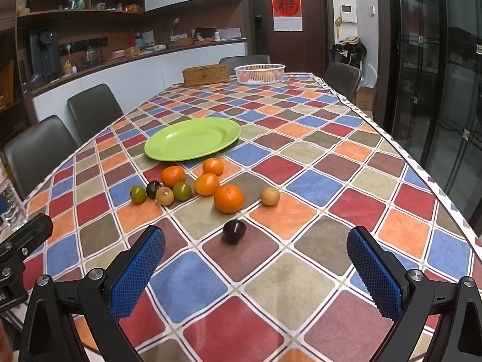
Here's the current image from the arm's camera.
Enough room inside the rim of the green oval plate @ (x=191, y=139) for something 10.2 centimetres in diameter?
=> Yes
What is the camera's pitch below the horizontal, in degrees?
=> 35
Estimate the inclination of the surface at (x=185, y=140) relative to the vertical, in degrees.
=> 88
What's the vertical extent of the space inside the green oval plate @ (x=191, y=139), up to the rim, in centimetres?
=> 1.5
